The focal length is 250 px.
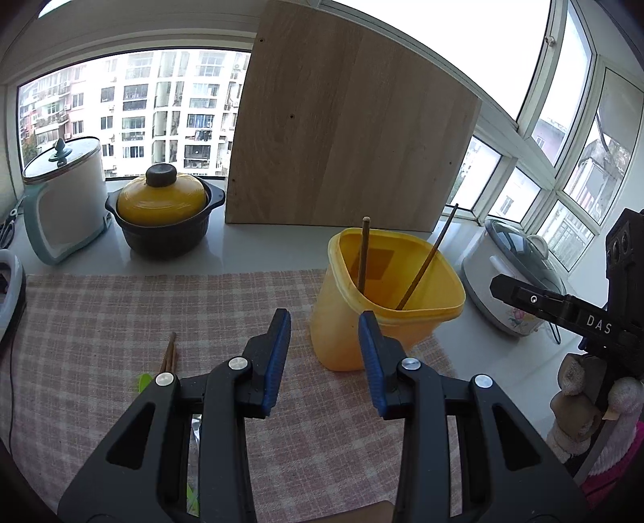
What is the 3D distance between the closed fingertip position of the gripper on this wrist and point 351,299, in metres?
0.063

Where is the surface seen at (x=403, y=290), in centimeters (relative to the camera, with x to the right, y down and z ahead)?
(10.7, 4.8, 31.3)

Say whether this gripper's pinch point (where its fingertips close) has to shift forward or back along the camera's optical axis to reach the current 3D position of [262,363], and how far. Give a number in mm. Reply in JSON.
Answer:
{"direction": "back", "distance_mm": 51}

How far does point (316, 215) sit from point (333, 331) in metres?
0.301

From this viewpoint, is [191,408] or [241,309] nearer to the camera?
[191,408]

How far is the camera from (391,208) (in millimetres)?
555

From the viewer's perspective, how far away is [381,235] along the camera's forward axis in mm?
274

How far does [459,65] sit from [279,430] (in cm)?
86.0

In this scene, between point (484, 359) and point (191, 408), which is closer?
point (191, 408)

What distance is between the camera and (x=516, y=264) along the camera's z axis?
348 millimetres

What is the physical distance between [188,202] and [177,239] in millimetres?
53

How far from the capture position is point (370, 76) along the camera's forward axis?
0.352 metres

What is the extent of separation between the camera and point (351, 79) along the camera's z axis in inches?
13.70

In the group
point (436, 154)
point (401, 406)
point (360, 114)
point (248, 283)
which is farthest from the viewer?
point (436, 154)

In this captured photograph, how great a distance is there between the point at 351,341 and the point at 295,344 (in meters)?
0.096

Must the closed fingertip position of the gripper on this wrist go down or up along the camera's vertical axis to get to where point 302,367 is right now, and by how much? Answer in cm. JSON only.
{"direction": "down", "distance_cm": 9.8}

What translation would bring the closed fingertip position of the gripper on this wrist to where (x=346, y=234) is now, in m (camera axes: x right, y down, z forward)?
(0.024, -0.055, 0.121)

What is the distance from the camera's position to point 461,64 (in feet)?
1.495

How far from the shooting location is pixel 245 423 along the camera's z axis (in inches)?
7.83

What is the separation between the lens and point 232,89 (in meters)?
0.382

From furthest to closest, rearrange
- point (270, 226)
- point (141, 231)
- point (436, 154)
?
point (436, 154), point (270, 226), point (141, 231)

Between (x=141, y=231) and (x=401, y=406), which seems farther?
(x=141, y=231)

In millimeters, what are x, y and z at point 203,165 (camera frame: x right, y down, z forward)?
(-260, -191, 470)

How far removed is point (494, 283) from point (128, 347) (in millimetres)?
368

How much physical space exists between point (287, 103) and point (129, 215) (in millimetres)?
293

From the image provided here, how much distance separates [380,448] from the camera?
0.681 ft

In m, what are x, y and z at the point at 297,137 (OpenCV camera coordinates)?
(-0.042, -0.197, 0.385)
